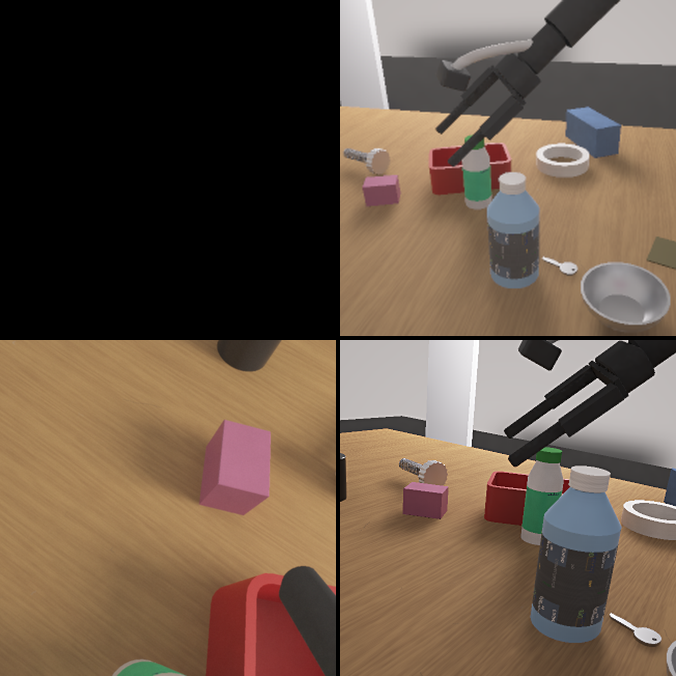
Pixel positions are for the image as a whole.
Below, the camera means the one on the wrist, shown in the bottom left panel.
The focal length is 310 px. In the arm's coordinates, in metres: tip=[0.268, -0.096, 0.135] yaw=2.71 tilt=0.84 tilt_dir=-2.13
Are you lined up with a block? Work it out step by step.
Block: at (236, 468)
Going straight down, the gripper lands at: (107, 608)
Gap right in the image ≈ 0.079 m
Gap up in the image ≈ 0.088 m
Image right, in the arm's axes = (cos(yaw), sin(yaw)) = (cos(2.71), sin(2.71)) = (-0.908, 0.418)
Image up, in the arm's axes = (-sin(yaw), cos(yaw)) = (-0.418, -0.908)
Move = gap right × image right + gap up × image up = 0.079 × (-0.908, 0.418) + 0.088 × (-0.418, -0.908) = (-0.109, -0.047) m
Goal = tip + move = (0.268, -0.096) + (-0.109, -0.047) = (0.159, -0.143) m
Distance to move = √((-0.109)² + (-0.047)²) = 0.119 m
Lined up (within 0.02 m)? 0.119 ≥ 0.02, so no
